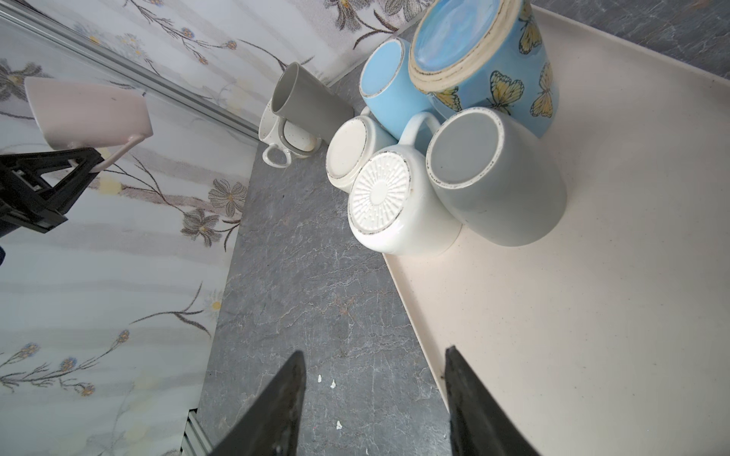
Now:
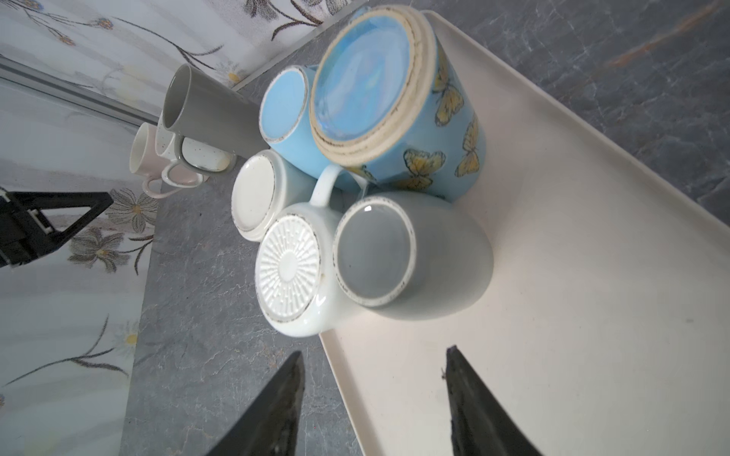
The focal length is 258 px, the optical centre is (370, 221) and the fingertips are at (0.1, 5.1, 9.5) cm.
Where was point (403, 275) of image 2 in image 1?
[492, 157]
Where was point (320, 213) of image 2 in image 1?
[408, 150]
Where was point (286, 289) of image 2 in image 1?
[376, 210]
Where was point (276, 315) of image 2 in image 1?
[368, 230]
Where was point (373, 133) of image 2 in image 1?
[468, 55]
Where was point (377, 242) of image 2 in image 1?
[468, 141]
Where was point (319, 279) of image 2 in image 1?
[409, 193]
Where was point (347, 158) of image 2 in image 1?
[443, 82]
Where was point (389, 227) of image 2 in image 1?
[480, 127]
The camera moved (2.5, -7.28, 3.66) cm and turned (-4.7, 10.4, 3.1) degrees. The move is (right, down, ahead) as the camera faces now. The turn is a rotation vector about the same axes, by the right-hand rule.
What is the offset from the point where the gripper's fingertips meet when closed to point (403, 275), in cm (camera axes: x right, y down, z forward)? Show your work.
In image 1: (492, 157)
Lens distortion: small
With the camera's turn undone = (492, 157) rotated by (4.7, -10.4, -3.1) degrees = (437, 134)
Disparity in y = 134 - 275 = -141 px
Pixels from centre = 134 - 221 = -87 px
Depth = (focal length * move down - pixels from centre * move ahead) / disparity = (258 * (-7.28) - (-87) * 3.66) / (-141) = (-1878.24 - (-318.42)) / (-141) = -1559.82 / (-141) = 11.1 cm
Right of the camera = (x - centre x) * depth / focal length = (403 - 370) * 11.1 / 258 = 1.4 cm
Down from the camera = (y - centre y) * depth / focal length = (275 - 221) * 11.1 / 258 = 2.3 cm
Offset = (right, down, depth) - fingertips = (1.4, 2.3, 11.1) - (0.1, 5.1, 9.5) = (1.3, -2.8, 1.6) cm
Between the fingers? no
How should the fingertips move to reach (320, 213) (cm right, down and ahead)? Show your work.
In image 1: (408, 150)
Lens distortion: small
With the camera's turn undone = (408, 150) rotated by (4.7, -10.4, -3.1) degrees = (357, 127)
Disparity in y = 127 - 213 = -86 px
Pixels from centre = 127 - 221 = -94 px
Depth = (focal length * move down - pixels from centre * move ahead) / disparity = (258 * (-7.28) - (-94) * 3.66) / (-86) = (-1878.24 - (-344.04)) / (-86) = -1534.2 / (-86) = 17.8 cm
Right of the camera = (x - centre x) * depth / focal length = (320 - 370) * 17.8 / 258 = -3.4 cm
Down from the camera = (y - centre y) * depth / focal length = (213 - 221) * 17.8 / 258 = -0.6 cm
Offset = (right, down, depth) - fingertips = (-3.4, -0.6, 17.8) - (0.1, 5.1, 9.5) = (-3.5, -5.7, 8.3) cm
Between the fingers? no
